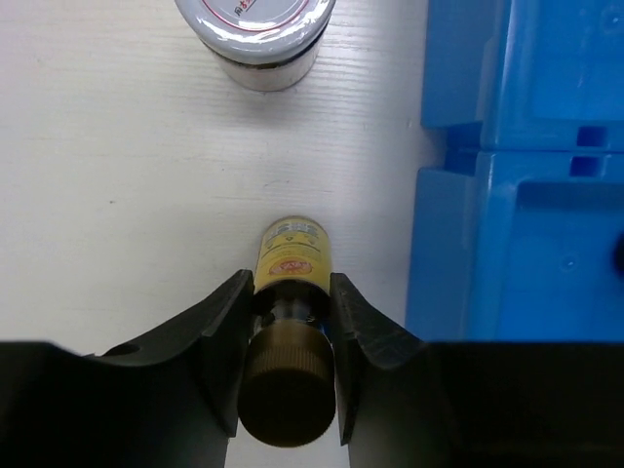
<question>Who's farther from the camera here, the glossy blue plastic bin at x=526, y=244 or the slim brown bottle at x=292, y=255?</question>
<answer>glossy blue plastic bin</answer>
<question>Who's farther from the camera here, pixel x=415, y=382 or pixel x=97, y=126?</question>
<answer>pixel x=97, y=126</answer>
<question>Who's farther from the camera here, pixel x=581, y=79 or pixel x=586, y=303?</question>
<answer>pixel x=586, y=303</answer>
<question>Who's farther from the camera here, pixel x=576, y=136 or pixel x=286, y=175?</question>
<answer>pixel x=286, y=175</answer>
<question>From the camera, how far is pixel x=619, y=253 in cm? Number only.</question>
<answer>26.0</answer>
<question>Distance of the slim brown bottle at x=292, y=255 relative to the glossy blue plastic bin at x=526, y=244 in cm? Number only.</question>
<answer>17.6</answer>
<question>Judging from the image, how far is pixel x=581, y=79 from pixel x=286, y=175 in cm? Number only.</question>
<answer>19.2</answer>
